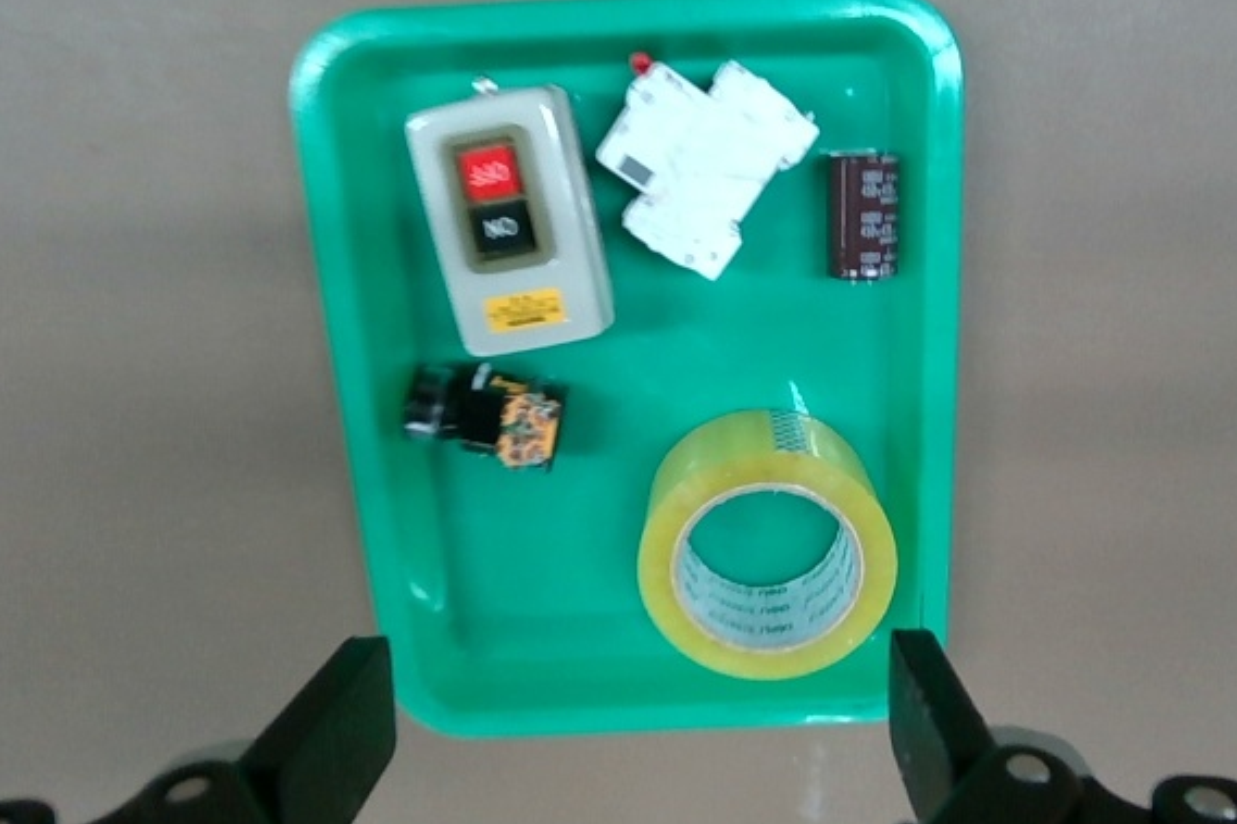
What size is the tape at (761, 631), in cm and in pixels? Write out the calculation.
True size ≈ 11.8 cm
Opposite edges: (768, 412), (768, 679)
Size in pixels = 679 - 412 = 267 px
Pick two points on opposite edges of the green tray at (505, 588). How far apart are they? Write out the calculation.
True size ≈ 26.0 cm
Opposite edges: (337, 377), (956, 348)
Size in pixels = sqrt((956 - 337)^2 + (377 - 348)^2) = 620 px
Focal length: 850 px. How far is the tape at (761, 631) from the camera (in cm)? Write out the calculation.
Depth = focal length * true size / size in pixels = 850 * 11.8 / 267 = 37.6 cm
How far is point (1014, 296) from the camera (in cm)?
37.3
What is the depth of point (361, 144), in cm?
34.3
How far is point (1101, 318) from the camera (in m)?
0.375
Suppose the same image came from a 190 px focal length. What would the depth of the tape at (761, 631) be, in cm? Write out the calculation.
Depth = focal length * true size / size in pixels = 190 * 11.8 / 267 = 8.4 cm
